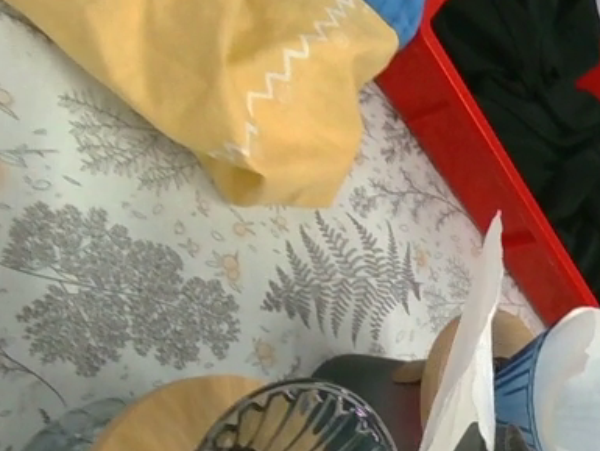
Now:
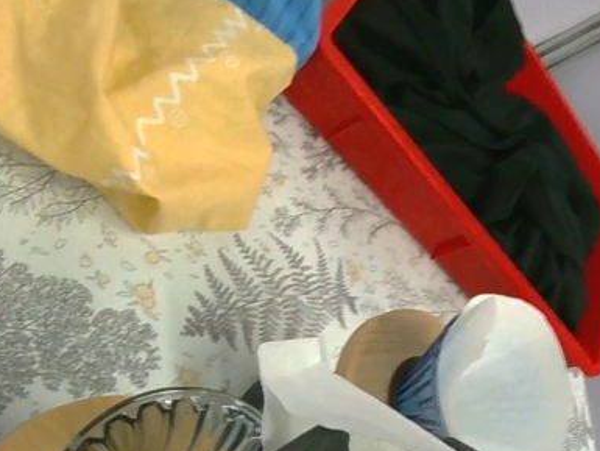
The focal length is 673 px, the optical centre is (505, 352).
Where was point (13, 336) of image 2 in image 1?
[109, 298]
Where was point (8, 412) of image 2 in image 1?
[101, 374]
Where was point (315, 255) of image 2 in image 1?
[387, 238]
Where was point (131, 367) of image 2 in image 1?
[213, 337]
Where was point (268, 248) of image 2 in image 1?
[345, 228]
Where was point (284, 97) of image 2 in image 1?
[374, 78]
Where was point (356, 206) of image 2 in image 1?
[427, 192]
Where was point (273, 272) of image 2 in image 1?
[347, 252]
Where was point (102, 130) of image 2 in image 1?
[219, 103]
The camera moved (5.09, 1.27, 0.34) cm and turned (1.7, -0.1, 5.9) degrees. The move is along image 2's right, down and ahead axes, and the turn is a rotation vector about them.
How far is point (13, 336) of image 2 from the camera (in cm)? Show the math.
Same point in image 1: (109, 298)
Lens distortion: too large to triangulate
Depth by eye: about 35.9 cm
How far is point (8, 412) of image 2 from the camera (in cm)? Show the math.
Same point in image 1: (101, 374)
Lens distortion: too large to triangulate
Depth by eye: about 35.1 cm
